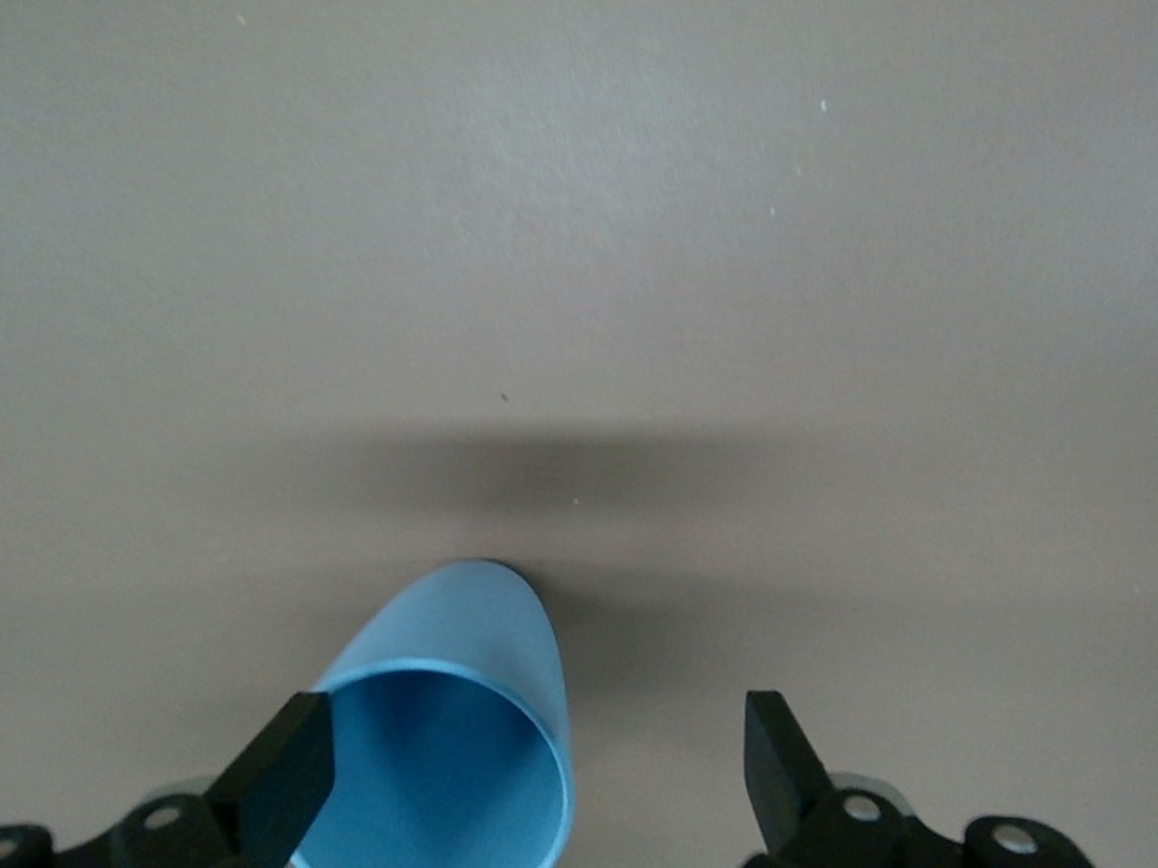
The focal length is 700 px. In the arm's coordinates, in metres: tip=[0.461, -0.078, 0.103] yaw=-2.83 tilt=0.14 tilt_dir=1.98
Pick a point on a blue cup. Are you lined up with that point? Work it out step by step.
Blue cup: at (455, 726)
Going straight down, the gripper lands at: (540, 704)
Offset right in the picture: about -0.036 m
Offset up in the picture: about -0.059 m
Picture right, in the arm's axes = (cos(yaw), sin(yaw)) = (cos(-2.83), sin(-2.83)) = (-0.952, -0.307)
Picture up, in the arm's axes = (-sin(yaw), cos(yaw)) = (0.307, -0.952)
Move = offset right * picture right + offset up * picture up = -0.036 * (-0.952, -0.307) + (-0.059) * (0.307, -0.952) = (0.016, 0.067) m
New position = tip + move = (0.461, -0.078) + (0.016, 0.067) = (0.477, -0.011) m
Distance to move = sqrt(0.016^2 + 0.067^2) = 0.069 m
Lined up (within 0.02 m)? 0.069 >= 0.02, so no
